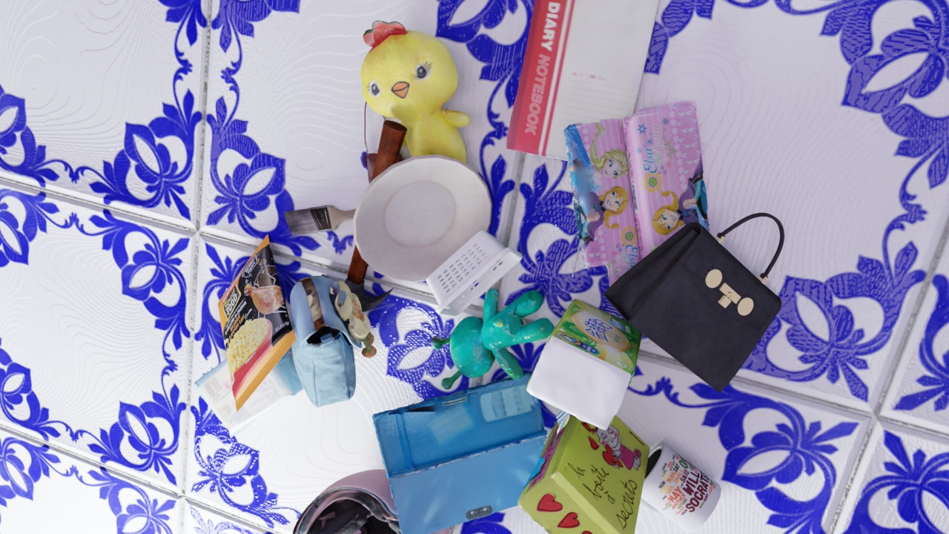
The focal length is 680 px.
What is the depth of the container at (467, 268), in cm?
91.1
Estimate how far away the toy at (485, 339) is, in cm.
92.8
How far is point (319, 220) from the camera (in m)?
1.00
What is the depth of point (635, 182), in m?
0.81
